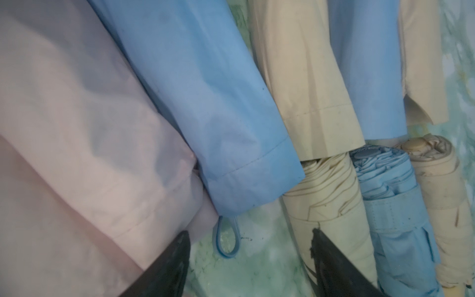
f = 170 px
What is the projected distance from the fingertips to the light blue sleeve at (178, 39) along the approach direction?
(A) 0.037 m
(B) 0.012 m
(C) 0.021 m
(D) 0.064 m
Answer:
A
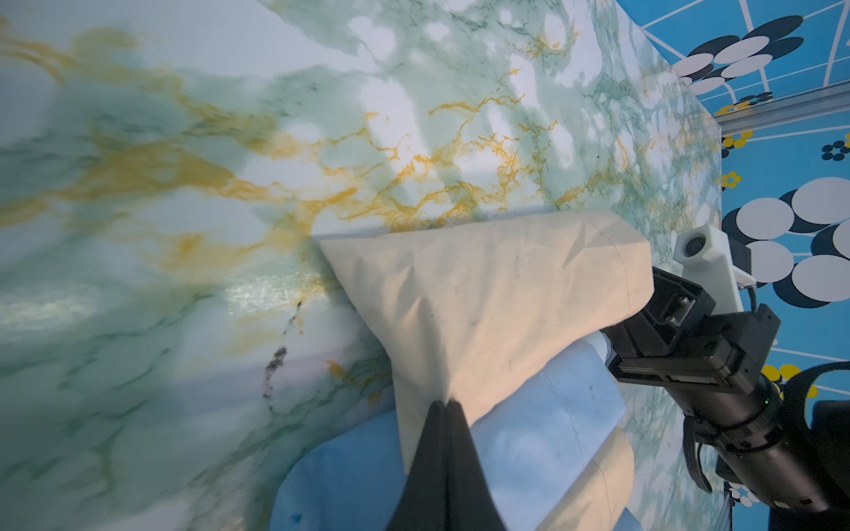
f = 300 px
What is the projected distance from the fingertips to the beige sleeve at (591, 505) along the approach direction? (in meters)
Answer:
0.017 m.
